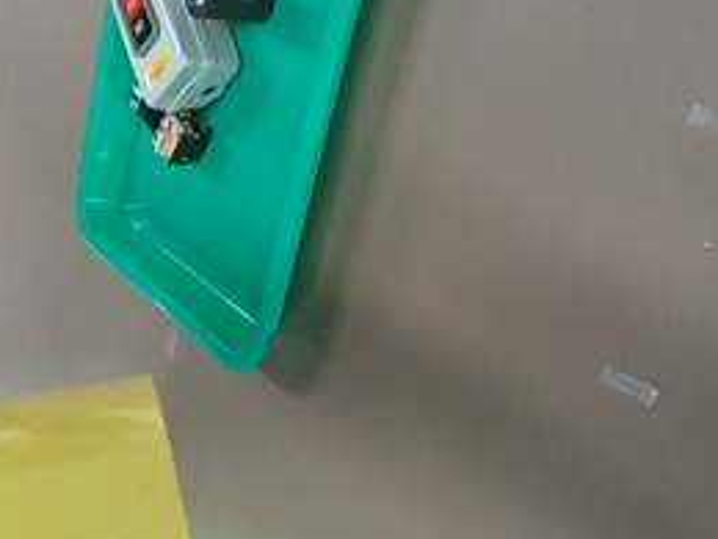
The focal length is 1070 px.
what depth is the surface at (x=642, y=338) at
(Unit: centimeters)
53.6
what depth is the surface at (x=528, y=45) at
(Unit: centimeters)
57.2
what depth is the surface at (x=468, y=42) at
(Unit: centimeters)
60.0
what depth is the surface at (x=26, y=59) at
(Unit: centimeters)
99.2
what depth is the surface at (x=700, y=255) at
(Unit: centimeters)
51.3
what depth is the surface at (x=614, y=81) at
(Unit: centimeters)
53.8
